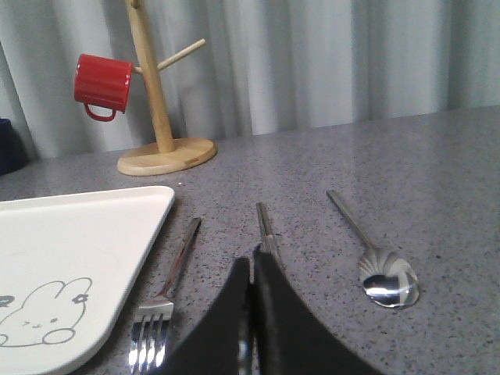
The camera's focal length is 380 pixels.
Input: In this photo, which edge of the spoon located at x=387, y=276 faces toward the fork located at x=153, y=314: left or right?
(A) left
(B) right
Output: A
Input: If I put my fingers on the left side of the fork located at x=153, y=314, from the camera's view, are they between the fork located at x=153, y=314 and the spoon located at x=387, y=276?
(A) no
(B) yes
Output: A
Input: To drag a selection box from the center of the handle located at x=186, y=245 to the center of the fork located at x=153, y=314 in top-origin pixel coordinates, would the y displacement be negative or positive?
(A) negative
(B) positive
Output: B
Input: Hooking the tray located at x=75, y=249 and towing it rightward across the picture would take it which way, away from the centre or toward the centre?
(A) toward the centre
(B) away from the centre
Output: A
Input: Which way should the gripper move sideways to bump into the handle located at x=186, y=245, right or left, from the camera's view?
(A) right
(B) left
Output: B
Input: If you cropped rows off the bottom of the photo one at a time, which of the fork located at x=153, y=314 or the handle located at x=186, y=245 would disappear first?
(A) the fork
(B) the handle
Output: A
